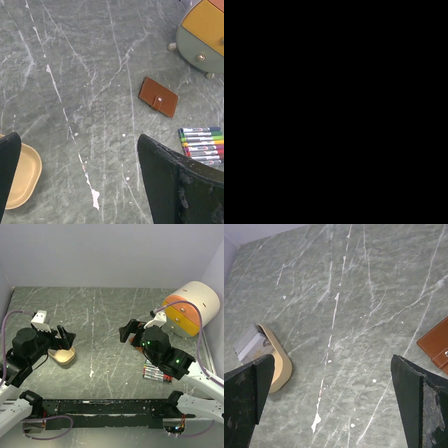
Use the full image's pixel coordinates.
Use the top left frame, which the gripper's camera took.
1. How far is the card holder near [158, 96] beyond where the jaws currently end, along the gripper axis?
Approx. 28.1 centimeters
2. Along the approach direction, how far is the tan tray near [24, 172] past the fingertips?
Approx. 6.2 centimeters
3. how far left-right is the tan tray near [24, 172] relative to the hand
Left by 10.4 centimeters
4. For alignment with the card holder near [158, 96], would you move the gripper left or right?
Right
